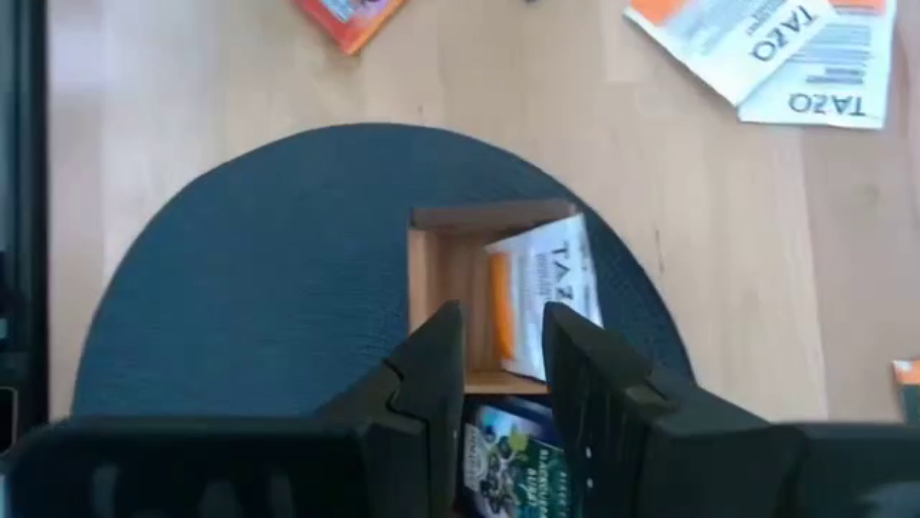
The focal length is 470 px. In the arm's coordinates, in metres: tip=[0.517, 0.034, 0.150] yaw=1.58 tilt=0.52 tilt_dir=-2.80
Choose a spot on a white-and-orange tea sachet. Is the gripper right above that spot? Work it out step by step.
White-and-orange tea sachet: pixel (546, 281)
Going straight down, the gripper lands at: (527, 328)
Gap right in the image ~ 0.011 m
Gap up in the image ~ 0.021 m
Image right, in the arm's axes = (cos(yaw), sin(yaw)) = (cos(1.58), sin(1.58)) = (-0.009, 1.000)
Image up, in the arm's axes = (-sin(yaw), cos(yaw)) = (-1.000, -0.009)
Move = gap right * image right + gap up * image up = 0.011 * (-0.009, 1.000) + 0.021 * (-1.000, -0.009) = (-0.021, 0.011) m
New position = tip + move = (0.517, 0.034) + (-0.021, 0.011) = (0.496, 0.045) m
Length of the move = sqrt((-0.021)**2 + 0.011**2) = 0.024 m
Lined up (within 0.02 m)? 0.024 >= 0.02, so no
